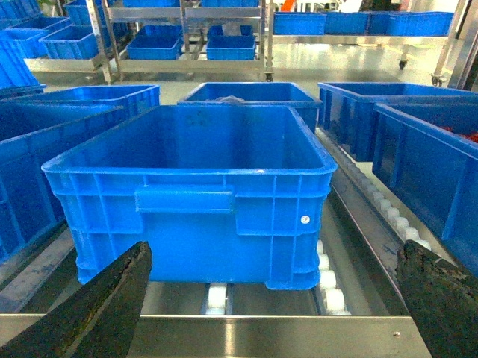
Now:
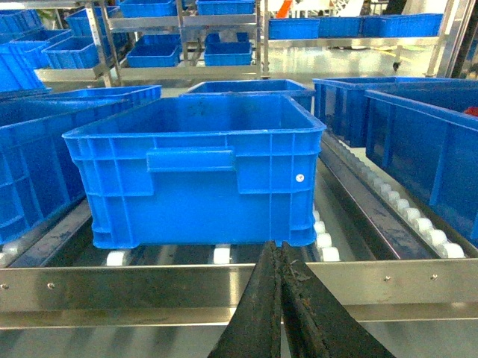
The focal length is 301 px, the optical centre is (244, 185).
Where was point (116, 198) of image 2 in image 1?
[102, 234]
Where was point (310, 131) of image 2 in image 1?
[318, 173]
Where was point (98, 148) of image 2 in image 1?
[82, 182]
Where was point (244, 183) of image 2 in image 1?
[243, 223]
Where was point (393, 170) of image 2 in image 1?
[402, 192]
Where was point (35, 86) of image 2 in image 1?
[28, 82]
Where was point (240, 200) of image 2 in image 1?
[239, 241]
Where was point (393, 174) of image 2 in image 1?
[401, 196]
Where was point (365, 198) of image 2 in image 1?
[373, 228]
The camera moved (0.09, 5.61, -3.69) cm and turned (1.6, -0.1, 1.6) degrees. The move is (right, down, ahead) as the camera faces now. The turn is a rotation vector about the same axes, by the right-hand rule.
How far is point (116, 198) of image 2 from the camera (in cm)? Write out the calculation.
Same point in image 1: (102, 234)
Lens distortion: small
Corrected for the turn = (102, 234) rotated by (-1.6, 0.1, -1.6) degrees = (103, 247)
Parallax in y = 247 − 198 = 49 px
Pixels from centre = 247 − 185 = 62 px
Depth = (focal length × move down − pixels from centre × move ahead) ÷ parallax = (301 × 5.61 − 62 × (-3.69)) ÷ 49 = (1688.61 − (-228.78)) ÷ 49 = 1917.39 ÷ 49 = 39.1 cm
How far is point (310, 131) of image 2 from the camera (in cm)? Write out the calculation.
Same point in image 1: (318, 173)
Lens distortion: small
Corrected for the turn = (318, 173) rotated by (-1.6, 0.1, -1.6) degrees = (318, 179)
Parallax in y = 179 − 131 = 48 px
Pixels from centre = 179 − 185 = -6 px
Depth = (focal length × move down − pixels from centre × move ahead) ÷ parallax = (301 × 5.61 − (-6) × (-3.69)) ÷ 48 = (1688.61 − 22.14) ÷ 48 = 1666.47 ÷ 48 = 34.7 cm
